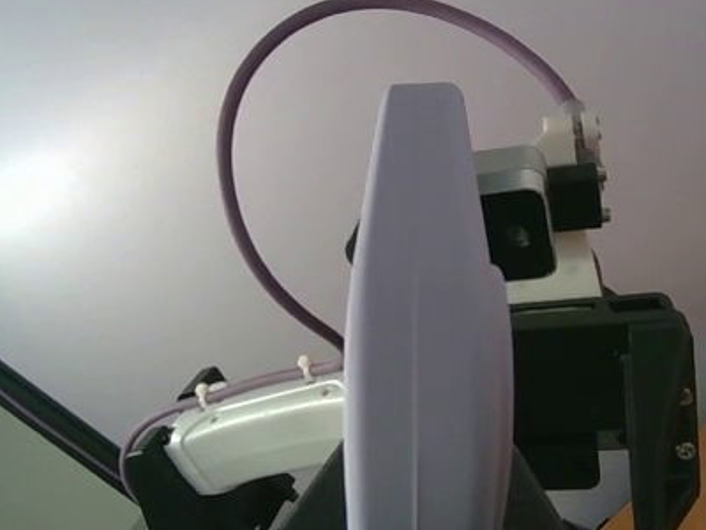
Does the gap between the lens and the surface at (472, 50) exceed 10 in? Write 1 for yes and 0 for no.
1
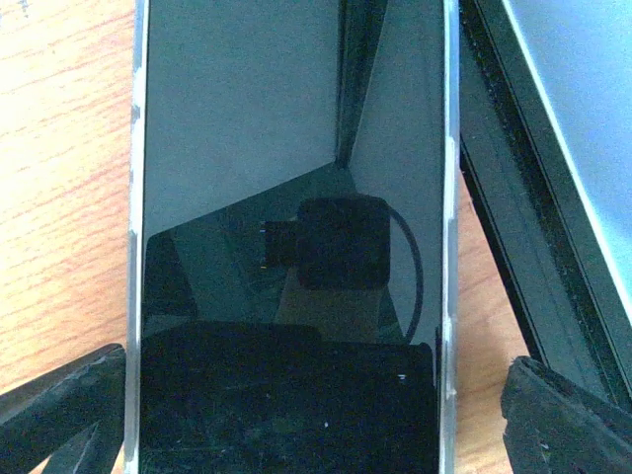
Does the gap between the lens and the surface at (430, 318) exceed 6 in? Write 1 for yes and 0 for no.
0
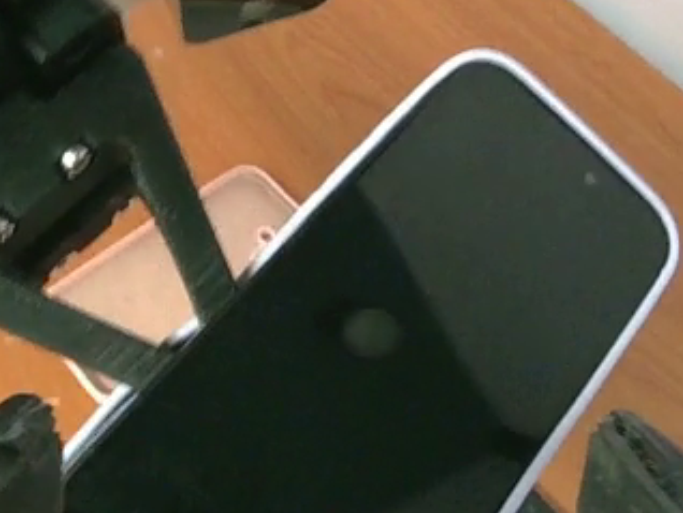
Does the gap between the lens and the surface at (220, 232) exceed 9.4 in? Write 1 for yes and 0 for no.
1
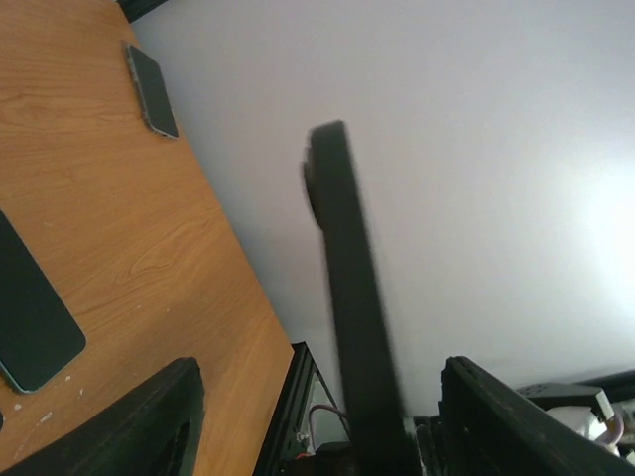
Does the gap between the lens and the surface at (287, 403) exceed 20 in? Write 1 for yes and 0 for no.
1
